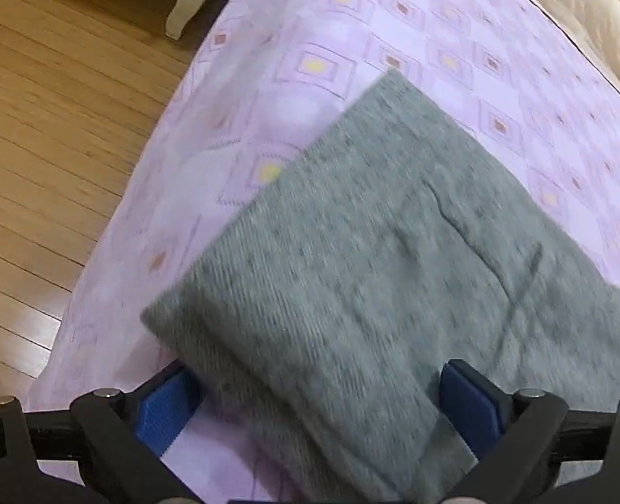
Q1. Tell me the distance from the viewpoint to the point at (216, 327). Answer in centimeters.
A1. 13.2 cm

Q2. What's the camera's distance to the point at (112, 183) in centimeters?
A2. 76.4 cm

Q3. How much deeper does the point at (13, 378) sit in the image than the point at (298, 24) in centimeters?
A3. 28.1 cm

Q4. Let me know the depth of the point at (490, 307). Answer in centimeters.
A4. 18.6 cm

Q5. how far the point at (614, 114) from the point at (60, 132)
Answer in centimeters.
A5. 87.1 cm

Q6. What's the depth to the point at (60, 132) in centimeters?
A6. 74.4 cm

